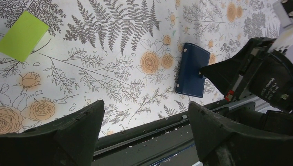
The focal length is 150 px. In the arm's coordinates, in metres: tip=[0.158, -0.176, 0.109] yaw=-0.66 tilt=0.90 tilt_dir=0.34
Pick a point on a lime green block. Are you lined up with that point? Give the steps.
Lime green block: pixel (22, 34)
Going straight down, the gripper lands at: (109, 88)
Gap right in the image ≈ -0.098 m
Gap up in the image ≈ 0.069 m
Image right, in the arm's axes = (cos(yaw), sin(yaw)) = (cos(-0.66), sin(-0.66)) = (0.790, -0.613)
Image up, in the arm's axes = (-sin(yaw), cos(yaw)) = (0.613, 0.790)
Move = gap right · image right + gap up · image up = -0.098 · (0.790, -0.613) + 0.069 · (0.613, 0.790) = (-0.035, 0.115) m
Goal = tip + move = (0.158, -0.176) + (-0.035, 0.115) = (0.123, -0.061) m
Distance to move = √((-0.035)² + 0.115²) = 0.120 m
Lined up (within 0.02 m)? 0.120 ≥ 0.02, so no
